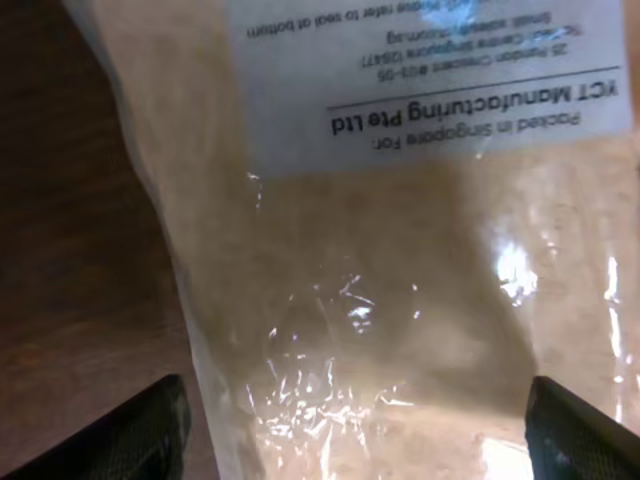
Along the viewing direction, how far away is pixel column 178, row 260? Answer in m. Reply in plain English.
Answer: The distance from the camera to pixel column 178, row 260 comes out to 0.110 m.
the depth at pixel column 182, row 434? Answer in m. Reply in plain English.
Answer: The depth of pixel column 182, row 434 is 0.094 m.
Camera-to-pixel column 234, row 159 range? Answer in m. Reply in plain English.
Answer: The distance from the camera to pixel column 234, row 159 comes out to 0.100 m.
